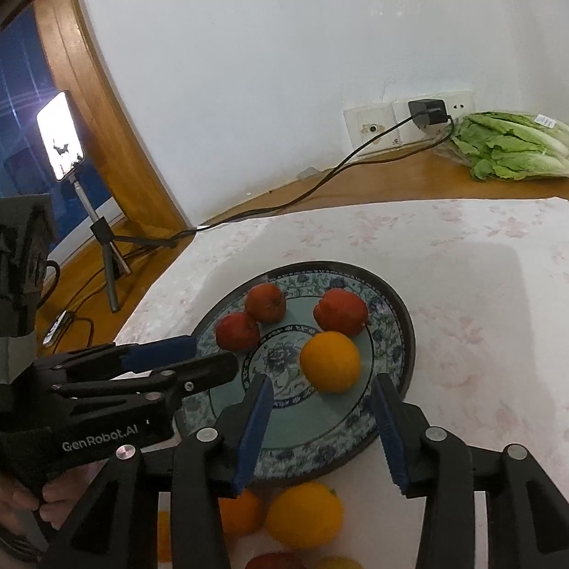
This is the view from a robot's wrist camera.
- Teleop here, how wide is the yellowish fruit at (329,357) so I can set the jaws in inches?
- approx. 1.3 in
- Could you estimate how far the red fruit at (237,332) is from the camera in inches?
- approx. 7.6 in
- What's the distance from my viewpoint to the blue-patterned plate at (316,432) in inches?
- approx. 6.0 in
